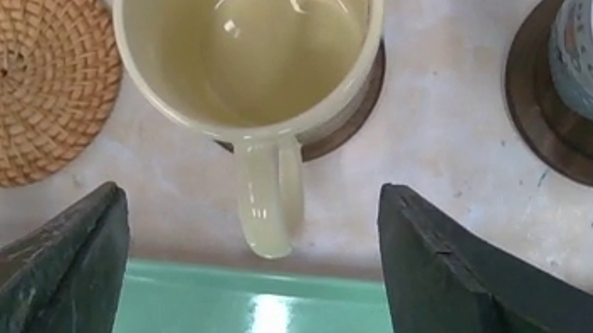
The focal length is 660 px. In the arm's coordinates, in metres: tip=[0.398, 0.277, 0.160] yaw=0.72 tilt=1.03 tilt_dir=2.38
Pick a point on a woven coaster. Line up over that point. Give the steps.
Woven coaster: pixel (12, 69)
Going straight down, the gripper lands at: (283, 208)
Gap right in the image ≈ -0.136 m
Gap up in the image ≈ 0.063 m
Image right, in the arm's axes = (cos(yaw), sin(yaw)) = (cos(0.72), sin(0.72)) = (0.752, 0.659)
Image up, in the arm's axes = (-sin(yaw), cos(yaw)) = (-0.659, 0.752)
Move = gap right * image right + gap up * image up = -0.136 * (0.752, 0.659) + 0.063 * (-0.659, 0.752) = (-0.144, -0.042) m
New position = tip + move = (0.398, 0.277) + (-0.144, -0.042) = (0.254, 0.235) m
Distance to move = sqrt((-0.144)^2 + (-0.042)^2) = 0.150 m
Already lined up (within 0.02 m)? 0.150 >= 0.02, so no
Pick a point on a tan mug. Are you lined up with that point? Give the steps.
Tan mug: pixel (247, 10)
Going straight down, the gripper lands at: (283, 208)
Gap right in the image ≈ -0.023 m
Gap up in the image ≈ 0.084 m
Image right, in the arm's axes = (cos(yaw), sin(yaw)) = (cos(0.72), sin(0.72)) = (0.752, 0.659)
Image up, in the arm's axes = (-sin(yaw), cos(yaw)) = (-0.659, 0.752)
Move = gap right * image right + gap up * image up = -0.023 * (0.752, 0.659) + 0.084 * (-0.659, 0.752) = (-0.073, 0.048) m
New position = tip + move = (0.398, 0.277) + (-0.073, 0.048) = (0.325, 0.325) m
Distance to move = sqrt((-0.073)^2 + 0.048^2) = 0.087 m
Lined up (within 0.02 m)? 0.087 >= 0.02, so no
